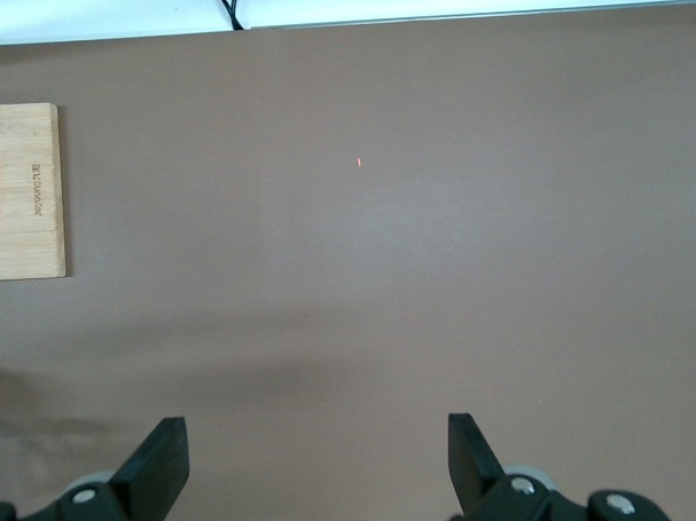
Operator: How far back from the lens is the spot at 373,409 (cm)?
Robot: I'd say 61.3 centimeters.
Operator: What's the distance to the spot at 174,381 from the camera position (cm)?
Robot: Maybe 61.3 centimeters.
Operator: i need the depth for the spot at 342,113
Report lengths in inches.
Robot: Somewhere near 23.9 inches.
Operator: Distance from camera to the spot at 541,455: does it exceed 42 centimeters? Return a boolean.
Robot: true
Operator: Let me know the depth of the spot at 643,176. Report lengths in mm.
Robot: Roughly 608 millimeters.
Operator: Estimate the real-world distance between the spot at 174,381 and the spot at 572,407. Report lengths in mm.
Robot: Just about 554 millimeters.
